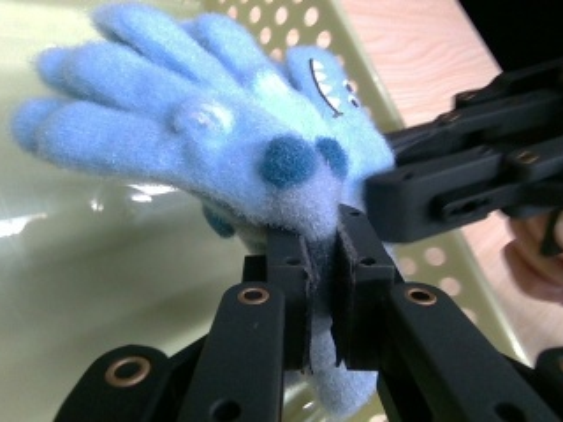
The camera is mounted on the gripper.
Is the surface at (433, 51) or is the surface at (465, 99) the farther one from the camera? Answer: The surface at (433, 51).
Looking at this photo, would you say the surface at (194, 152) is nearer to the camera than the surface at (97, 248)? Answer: Yes.
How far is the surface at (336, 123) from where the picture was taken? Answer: Approximately 4.3 inches.
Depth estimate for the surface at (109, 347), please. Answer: Approximately 6.0 inches.
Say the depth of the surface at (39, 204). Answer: Approximately 6.2 inches.
